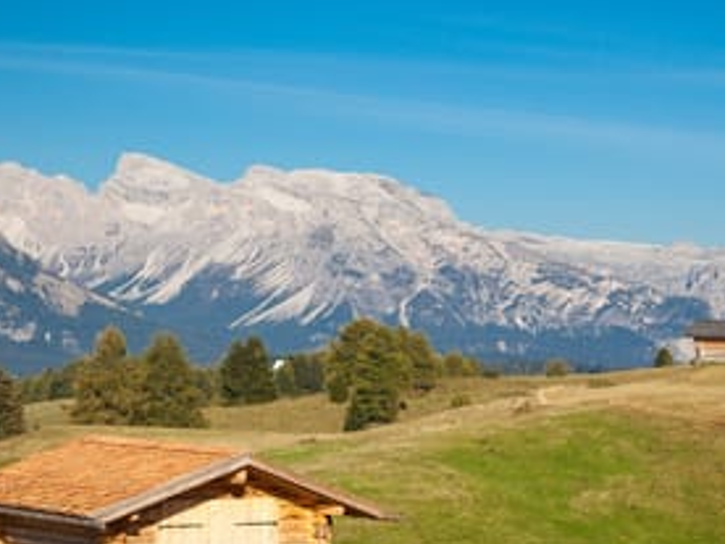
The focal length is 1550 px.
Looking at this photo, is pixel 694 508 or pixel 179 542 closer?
pixel 179 542

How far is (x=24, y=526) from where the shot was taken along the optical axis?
47388mm

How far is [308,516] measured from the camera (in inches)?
1836

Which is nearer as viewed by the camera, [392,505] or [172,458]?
[172,458]

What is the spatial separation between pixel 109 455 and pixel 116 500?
5604 millimetres

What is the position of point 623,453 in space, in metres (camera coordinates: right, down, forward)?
(12.66, 8.78, 74.39)

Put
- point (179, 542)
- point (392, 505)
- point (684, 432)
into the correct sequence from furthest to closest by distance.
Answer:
1. point (684, 432)
2. point (392, 505)
3. point (179, 542)

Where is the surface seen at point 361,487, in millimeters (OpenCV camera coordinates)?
(-57, 9240, 66443)

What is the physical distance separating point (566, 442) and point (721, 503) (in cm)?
1035

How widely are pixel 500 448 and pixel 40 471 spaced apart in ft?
102

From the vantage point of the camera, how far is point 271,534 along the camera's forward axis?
45.7 m

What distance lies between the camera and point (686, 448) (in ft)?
246

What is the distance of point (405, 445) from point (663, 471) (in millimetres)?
12788

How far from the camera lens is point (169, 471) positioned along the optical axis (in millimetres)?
44322

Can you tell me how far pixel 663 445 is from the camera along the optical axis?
75.6 metres

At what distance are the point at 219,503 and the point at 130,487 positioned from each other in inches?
108

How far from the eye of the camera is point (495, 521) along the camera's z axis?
6398 cm

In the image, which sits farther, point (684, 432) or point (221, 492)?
point (684, 432)

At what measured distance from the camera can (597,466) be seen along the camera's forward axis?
238 feet

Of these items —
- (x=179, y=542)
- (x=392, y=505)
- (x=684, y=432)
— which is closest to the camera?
(x=179, y=542)

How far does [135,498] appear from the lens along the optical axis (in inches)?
1665

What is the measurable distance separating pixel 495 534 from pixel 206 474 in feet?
72.2

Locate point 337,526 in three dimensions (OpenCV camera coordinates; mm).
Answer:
(-1011, 10320, 62729)
